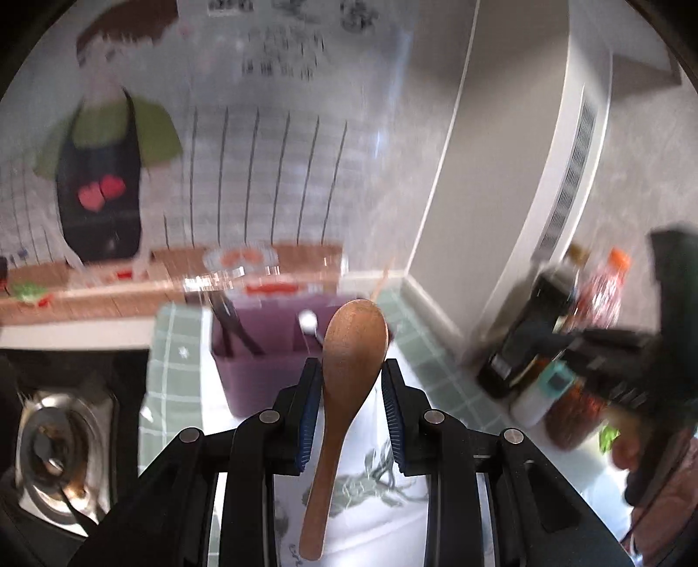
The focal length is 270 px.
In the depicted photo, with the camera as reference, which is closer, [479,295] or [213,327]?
[213,327]

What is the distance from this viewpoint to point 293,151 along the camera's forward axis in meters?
0.322

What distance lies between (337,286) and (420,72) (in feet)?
1.303

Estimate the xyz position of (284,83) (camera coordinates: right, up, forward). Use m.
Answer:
(-0.084, 0.270, 0.257)

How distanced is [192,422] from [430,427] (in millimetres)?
291

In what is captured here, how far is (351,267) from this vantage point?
47.9cm

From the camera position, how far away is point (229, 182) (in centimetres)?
31.4

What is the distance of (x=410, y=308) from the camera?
0.492 m

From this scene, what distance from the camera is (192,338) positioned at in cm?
33.9

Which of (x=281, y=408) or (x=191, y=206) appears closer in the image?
(x=281, y=408)

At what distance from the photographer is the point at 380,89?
302 mm

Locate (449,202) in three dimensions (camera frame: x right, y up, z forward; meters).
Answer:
(0.167, 0.157, 0.414)

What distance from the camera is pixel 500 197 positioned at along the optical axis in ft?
1.042

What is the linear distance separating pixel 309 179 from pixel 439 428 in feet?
1.185

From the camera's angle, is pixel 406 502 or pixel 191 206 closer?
pixel 406 502

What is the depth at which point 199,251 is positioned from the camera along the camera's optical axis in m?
0.350

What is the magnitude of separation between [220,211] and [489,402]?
1.646ft
